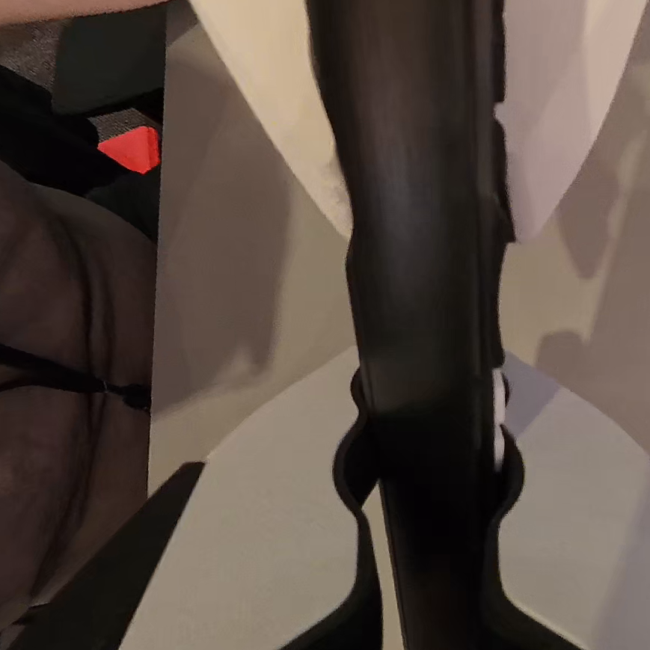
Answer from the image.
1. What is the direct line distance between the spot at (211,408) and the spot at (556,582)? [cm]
29.1 centimetres.
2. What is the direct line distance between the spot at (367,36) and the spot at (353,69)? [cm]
0.4 centimetres.
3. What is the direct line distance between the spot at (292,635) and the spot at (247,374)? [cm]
27.1 centimetres.
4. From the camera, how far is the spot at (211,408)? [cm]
34.5 centimetres.
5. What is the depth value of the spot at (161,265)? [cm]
38.2 centimetres.
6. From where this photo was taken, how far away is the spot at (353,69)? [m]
0.069 metres.
